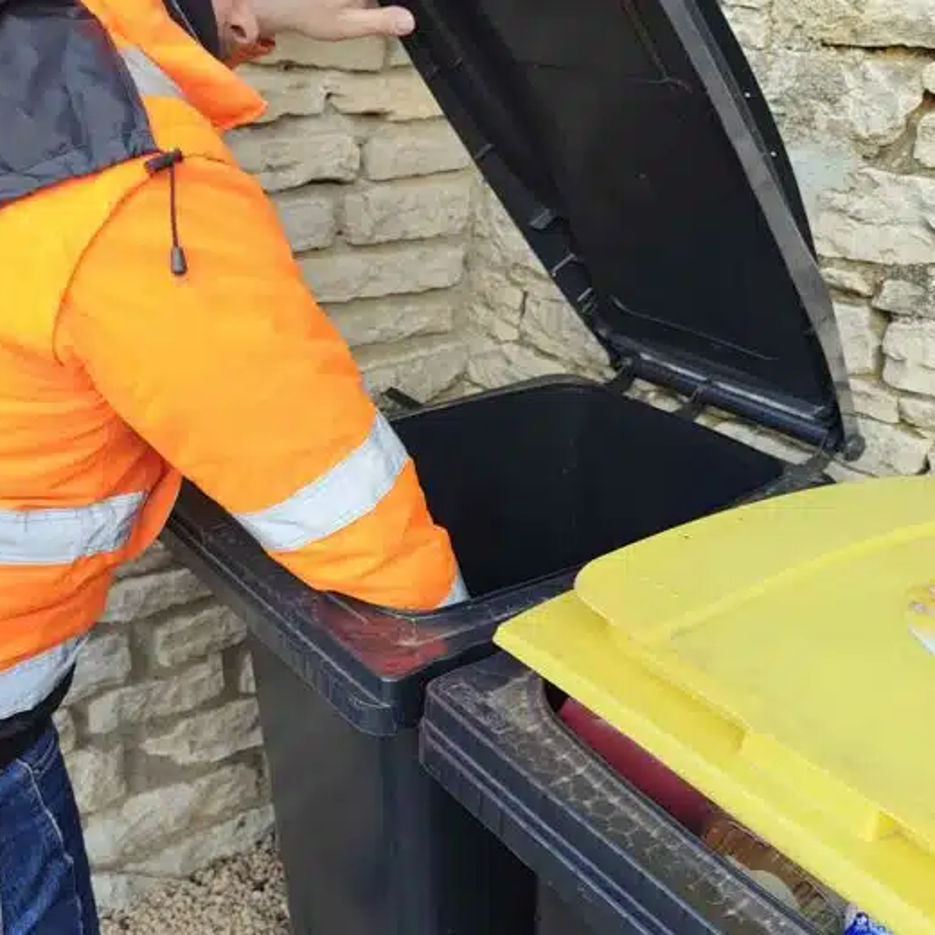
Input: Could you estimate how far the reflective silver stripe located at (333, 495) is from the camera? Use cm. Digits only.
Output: 174
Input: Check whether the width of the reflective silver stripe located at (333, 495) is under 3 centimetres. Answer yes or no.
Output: No.
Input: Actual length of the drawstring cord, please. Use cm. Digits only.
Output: 10
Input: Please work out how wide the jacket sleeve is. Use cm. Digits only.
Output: 19
